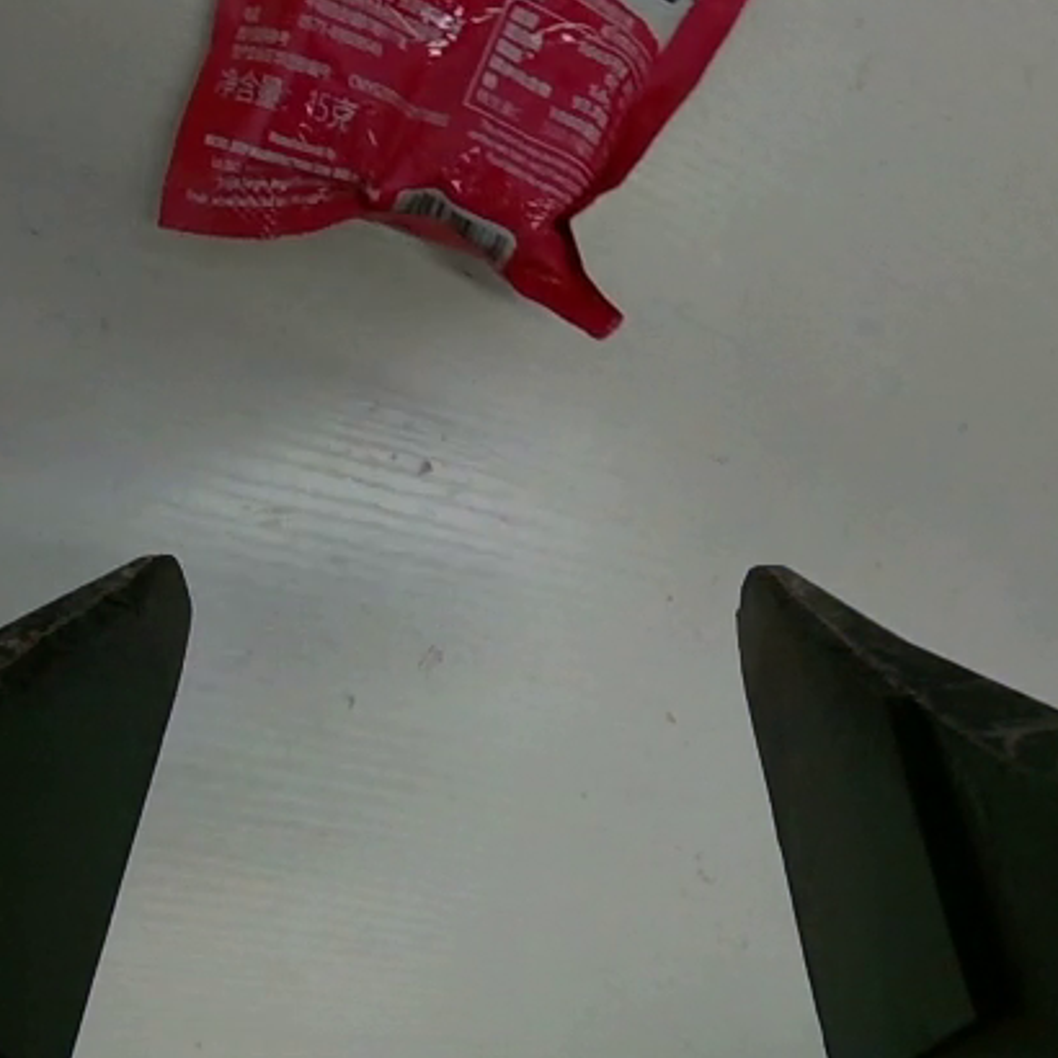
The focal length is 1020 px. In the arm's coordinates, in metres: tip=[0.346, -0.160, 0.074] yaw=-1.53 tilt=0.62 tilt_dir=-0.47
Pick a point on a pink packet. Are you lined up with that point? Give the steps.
Pink packet: pixel (463, 27)
Where the gripper would land if it went straight down: (371, 460)
Error right in the picture ≈ 0.015 m
Error up in the picture ≈ 0.078 m
Picture right, in the arm's axes = (cos(yaw), sin(yaw)) = (cos(-1.53), sin(-1.53)) = (0.041, -0.999)
Picture up, in the arm's axes = (-sin(yaw), cos(yaw)) = (0.999, 0.041)
Move = error right × picture right + error up × picture up = 0.015 × (0.041, -0.999) + 0.078 × (0.999, 0.041) = (0.079, -0.012) m
Goal = tip + move = (0.346, -0.160) + (0.079, -0.012) = (0.425, -0.172) m
Length of the move = √(0.079² + (-0.012)²) = 0.080 m
Lined up (within 0.02 m)? 0.080 ≥ 0.02, so no
